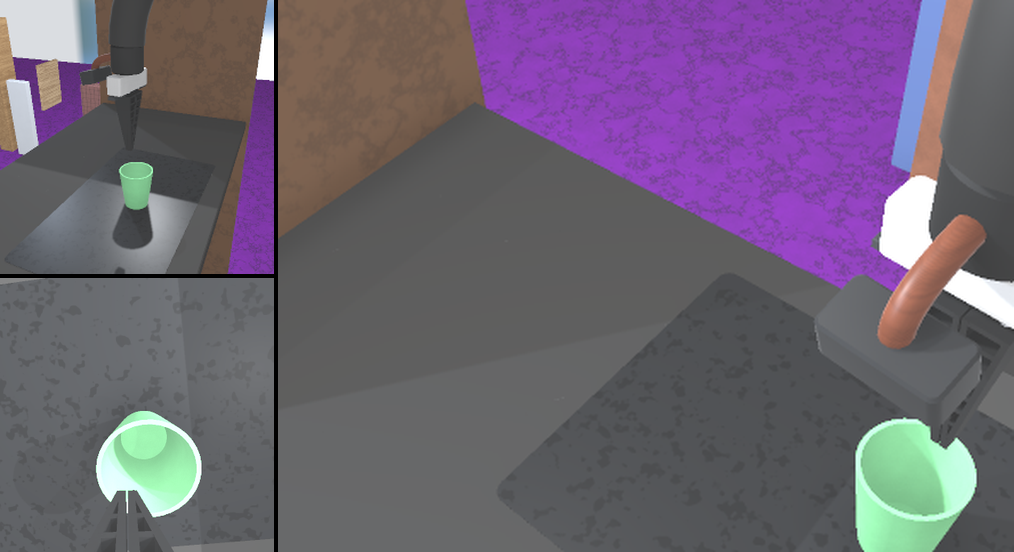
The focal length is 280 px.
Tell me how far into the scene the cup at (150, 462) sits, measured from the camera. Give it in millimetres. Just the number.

245

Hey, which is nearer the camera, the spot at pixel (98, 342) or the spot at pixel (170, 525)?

spot at pixel (98, 342)

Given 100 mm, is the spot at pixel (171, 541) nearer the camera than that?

no

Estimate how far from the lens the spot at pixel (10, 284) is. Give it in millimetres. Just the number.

224

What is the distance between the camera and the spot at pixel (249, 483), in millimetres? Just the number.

264

